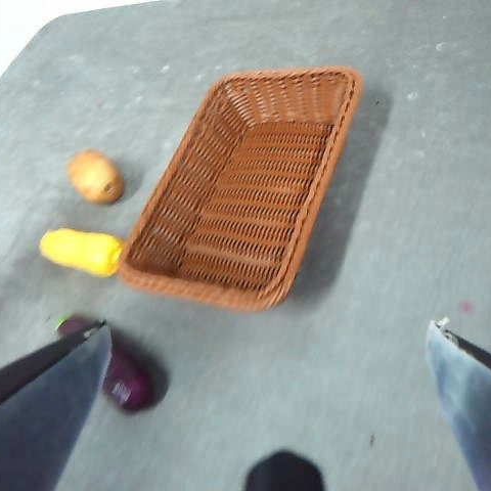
To photograph it on a seamless paper sweep, which of the potato or the basket at (x=220, y=234) would need the shorter sheet?
the potato

For a product photo, which of the basket at (x=220, y=234) or the potato would fit in the smaller light tent?
the potato

Suppose you trimmed away the left half of the picture. Would most of the potato remain?
no

If something struck the potato on its right as seen in the photo, would the potato move toward the middle or the edge of the frame?
the edge

